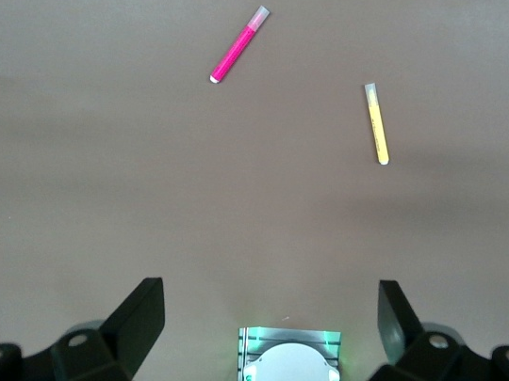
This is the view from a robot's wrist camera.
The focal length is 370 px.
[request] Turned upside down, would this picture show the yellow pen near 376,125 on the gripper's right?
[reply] no
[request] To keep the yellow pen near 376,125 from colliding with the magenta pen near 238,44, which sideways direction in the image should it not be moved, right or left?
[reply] left
